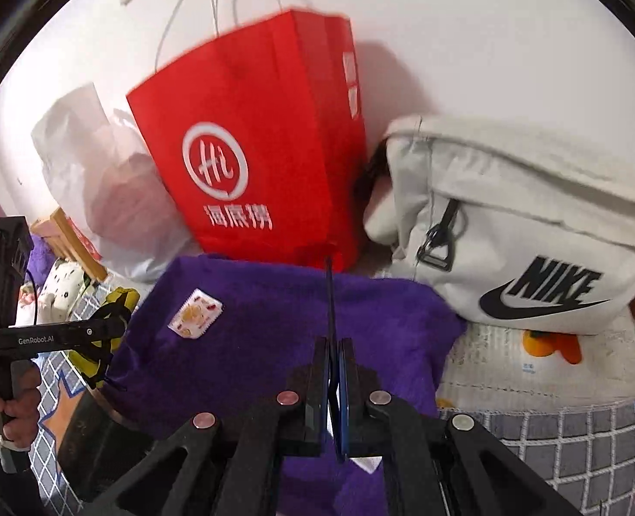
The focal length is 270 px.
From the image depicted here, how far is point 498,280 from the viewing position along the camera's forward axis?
0.180m

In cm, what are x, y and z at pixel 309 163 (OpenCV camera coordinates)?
(-0.7, -7.6, 20.6)

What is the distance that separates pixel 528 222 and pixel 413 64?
0.197m

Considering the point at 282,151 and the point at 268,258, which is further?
the point at 268,258

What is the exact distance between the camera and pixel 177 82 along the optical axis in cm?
18.3

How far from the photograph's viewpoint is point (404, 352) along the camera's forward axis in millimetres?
202

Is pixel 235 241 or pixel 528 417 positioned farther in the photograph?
pixel 235 241

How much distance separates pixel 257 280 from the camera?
29.7 cm

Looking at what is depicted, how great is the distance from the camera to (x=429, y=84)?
0.223 m

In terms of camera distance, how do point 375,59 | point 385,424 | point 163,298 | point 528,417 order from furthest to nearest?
point 163,298 > point 375,59 > point 528,417 > point 385,424

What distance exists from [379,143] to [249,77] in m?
0.127

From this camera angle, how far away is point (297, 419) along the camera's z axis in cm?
6.5

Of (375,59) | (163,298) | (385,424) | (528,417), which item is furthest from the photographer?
(163,298)

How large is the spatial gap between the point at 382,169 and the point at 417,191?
0.071 m

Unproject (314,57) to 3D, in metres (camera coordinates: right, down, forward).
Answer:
(-0.005, -0.151, 0.158)

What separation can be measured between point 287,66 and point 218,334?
0.265 meters

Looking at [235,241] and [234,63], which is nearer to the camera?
[234,63]

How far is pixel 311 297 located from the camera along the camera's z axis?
27.7 centimetres

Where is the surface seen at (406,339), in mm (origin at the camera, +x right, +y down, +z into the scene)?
(74, 68, 208)

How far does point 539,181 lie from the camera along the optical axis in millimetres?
142

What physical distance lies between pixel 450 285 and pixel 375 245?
137 millimetres

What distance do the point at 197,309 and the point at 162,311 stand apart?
5.7 cm

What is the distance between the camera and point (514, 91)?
0.606ft
